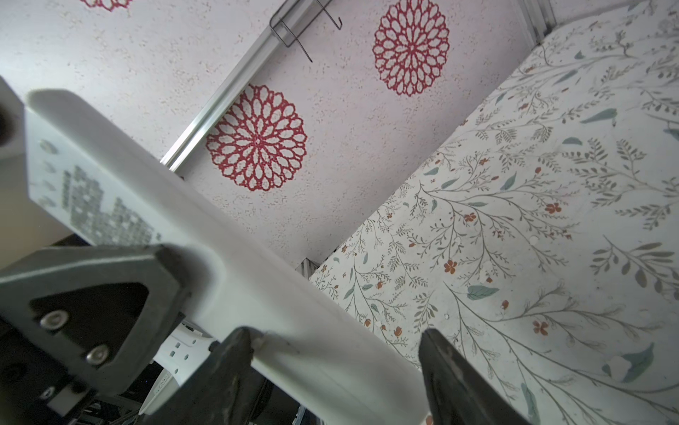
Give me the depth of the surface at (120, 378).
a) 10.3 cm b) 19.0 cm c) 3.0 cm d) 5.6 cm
a
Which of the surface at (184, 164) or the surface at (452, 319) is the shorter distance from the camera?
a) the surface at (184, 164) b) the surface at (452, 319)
b
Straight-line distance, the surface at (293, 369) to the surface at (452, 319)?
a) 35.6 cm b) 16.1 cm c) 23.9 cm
c
